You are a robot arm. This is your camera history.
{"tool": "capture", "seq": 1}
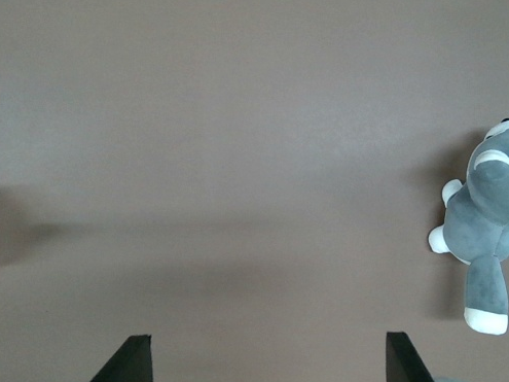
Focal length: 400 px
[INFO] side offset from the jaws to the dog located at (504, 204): 26.0 cm right
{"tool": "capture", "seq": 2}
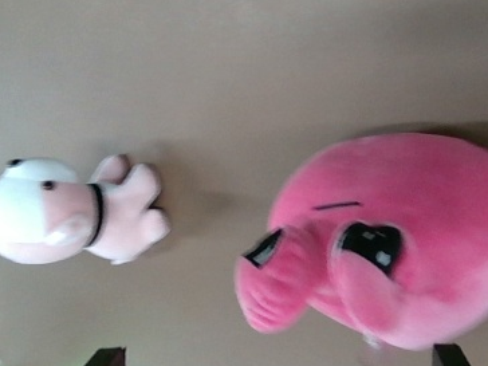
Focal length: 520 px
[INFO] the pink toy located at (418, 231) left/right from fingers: 6.7 cm right
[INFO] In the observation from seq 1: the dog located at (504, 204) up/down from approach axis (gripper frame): 1.3 cm up
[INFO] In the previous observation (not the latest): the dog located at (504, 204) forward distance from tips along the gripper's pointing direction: 30.5 cm
